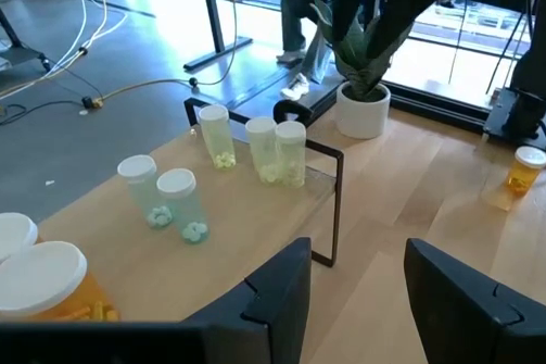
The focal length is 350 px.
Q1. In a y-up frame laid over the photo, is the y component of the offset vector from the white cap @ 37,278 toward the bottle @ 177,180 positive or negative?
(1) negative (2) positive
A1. (2) positive

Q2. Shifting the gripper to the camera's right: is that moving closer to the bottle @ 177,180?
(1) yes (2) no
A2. (2) no

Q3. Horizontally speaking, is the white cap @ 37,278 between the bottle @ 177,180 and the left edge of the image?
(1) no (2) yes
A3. (2) yes

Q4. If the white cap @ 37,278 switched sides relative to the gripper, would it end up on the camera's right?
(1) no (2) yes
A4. (2) yes

